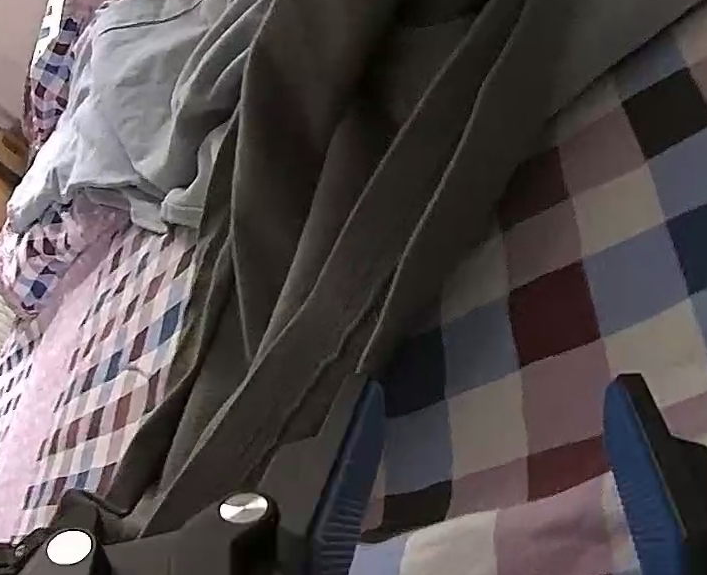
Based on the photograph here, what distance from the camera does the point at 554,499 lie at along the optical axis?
0.387ft

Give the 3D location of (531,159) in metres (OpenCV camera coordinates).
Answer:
(0.057, -0.042, 0.191)

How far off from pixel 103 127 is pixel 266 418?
1.774 ft

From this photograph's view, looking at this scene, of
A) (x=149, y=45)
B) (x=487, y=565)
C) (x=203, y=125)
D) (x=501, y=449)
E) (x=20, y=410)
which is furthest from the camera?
(x=20, y=410)

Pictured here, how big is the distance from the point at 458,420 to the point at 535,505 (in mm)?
51

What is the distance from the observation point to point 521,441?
151mm

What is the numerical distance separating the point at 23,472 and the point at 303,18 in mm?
532

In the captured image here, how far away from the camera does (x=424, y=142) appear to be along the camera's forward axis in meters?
0.170

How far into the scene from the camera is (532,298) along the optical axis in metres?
0.168

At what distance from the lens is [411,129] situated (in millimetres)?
169

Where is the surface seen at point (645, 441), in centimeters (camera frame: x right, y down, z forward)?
(4.5, 2.5, 8.7)

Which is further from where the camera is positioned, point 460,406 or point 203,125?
point 203,125

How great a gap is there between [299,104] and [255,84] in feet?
0.057

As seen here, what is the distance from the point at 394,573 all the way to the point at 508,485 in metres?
0.037

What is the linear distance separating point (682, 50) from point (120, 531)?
0.277 m

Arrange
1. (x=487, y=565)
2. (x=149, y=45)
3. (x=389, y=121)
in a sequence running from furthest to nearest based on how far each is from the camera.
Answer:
(x=149, y=45) → (x=389, y=121) → (x=487, y=565)

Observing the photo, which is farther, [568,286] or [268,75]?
[268,75]

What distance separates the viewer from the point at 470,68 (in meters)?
0.164

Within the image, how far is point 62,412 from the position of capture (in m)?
0.487

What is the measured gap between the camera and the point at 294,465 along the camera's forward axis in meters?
0.098

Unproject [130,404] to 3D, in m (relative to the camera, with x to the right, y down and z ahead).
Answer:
(-0.142, 0.074, 0.365)

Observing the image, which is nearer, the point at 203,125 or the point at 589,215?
the point at 589,215

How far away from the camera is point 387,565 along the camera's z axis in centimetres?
13.8
